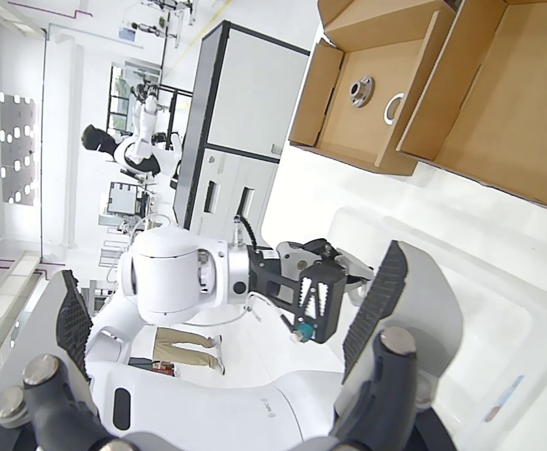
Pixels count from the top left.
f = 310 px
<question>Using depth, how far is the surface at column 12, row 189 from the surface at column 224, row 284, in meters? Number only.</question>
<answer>6.39</answer>
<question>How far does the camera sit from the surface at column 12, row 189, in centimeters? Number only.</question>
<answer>488</answer>
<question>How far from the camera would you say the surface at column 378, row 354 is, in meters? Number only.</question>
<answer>0.07</answer>
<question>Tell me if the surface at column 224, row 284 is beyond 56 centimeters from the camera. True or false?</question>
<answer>false</answer>
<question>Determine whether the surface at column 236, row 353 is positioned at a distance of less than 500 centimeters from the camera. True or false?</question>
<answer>true</answer>
